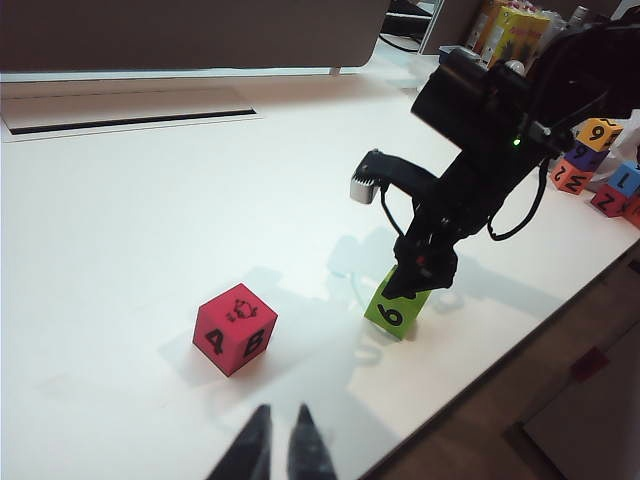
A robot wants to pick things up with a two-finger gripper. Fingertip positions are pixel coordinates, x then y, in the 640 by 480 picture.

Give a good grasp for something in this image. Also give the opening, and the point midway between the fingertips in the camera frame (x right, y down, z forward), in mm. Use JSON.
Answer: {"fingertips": [[189, 338], [276, 330]], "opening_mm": 82, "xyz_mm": [-87, 87, 422]}

